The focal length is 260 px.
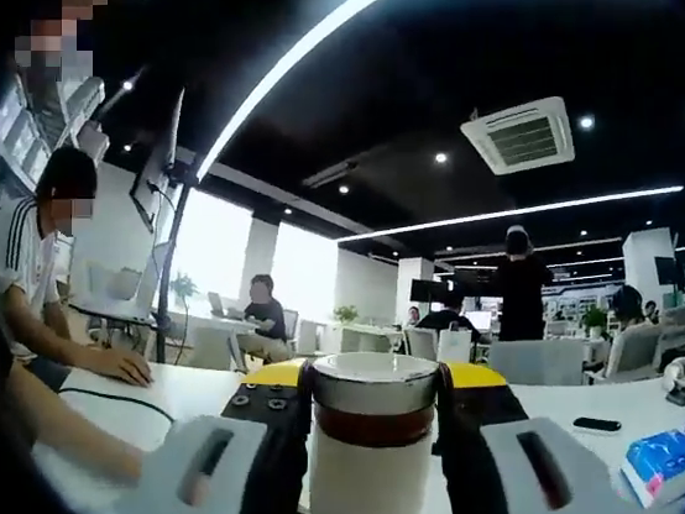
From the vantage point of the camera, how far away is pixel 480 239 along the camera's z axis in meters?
4.940

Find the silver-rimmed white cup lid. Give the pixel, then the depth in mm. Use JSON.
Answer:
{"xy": [374, 384], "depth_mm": 87}

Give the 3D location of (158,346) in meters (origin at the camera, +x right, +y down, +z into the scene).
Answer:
(-0.622, 0.301, 0.679)

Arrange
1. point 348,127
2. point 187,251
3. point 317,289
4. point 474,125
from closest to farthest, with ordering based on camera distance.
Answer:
point 474,125, point 348,127, point 187,251, point 317,289

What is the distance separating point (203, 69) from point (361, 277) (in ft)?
16.752

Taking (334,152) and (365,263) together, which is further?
(365,263)

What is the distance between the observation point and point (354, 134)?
9.014 feet

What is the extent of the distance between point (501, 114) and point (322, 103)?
5.675 feet

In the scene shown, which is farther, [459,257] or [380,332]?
[459,257]

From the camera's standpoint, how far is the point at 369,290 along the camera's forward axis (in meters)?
5.989

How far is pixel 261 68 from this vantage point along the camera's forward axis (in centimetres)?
187.5

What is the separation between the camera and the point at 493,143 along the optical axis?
1990 mm

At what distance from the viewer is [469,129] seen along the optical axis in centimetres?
190.9

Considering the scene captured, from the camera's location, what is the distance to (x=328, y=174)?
3649mm

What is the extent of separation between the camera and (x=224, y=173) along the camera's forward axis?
3729mm

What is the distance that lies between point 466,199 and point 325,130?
2351 millimetres

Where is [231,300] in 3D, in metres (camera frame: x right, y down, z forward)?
(-1.836, 0.727, 4.013)

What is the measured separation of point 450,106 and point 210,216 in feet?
12.644
